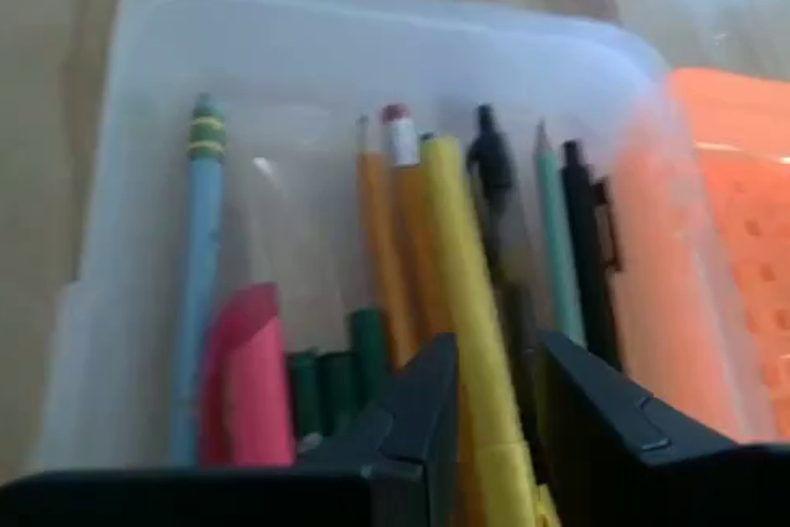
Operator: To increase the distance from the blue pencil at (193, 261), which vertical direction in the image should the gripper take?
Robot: down
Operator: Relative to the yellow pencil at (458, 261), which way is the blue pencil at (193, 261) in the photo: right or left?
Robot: left
